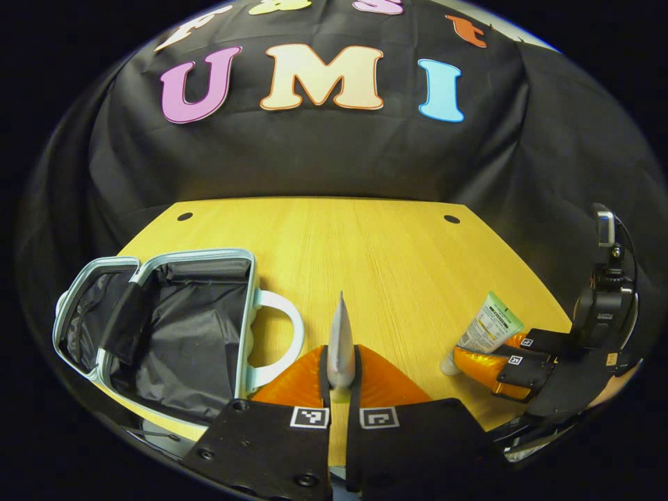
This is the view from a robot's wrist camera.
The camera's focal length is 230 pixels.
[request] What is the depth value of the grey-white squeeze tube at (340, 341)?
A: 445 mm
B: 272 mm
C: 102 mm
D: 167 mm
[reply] C: 102 mm
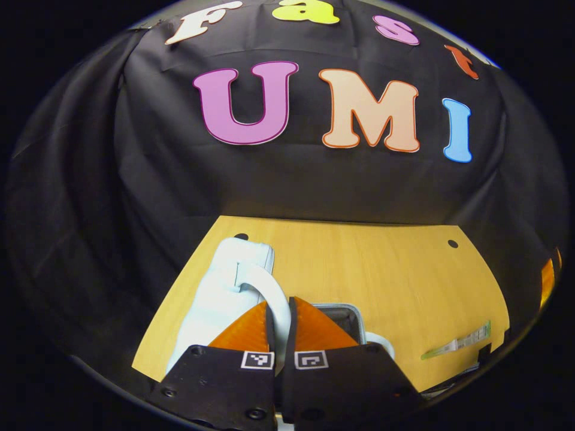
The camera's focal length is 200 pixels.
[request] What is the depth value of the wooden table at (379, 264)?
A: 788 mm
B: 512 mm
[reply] B: 512 mm
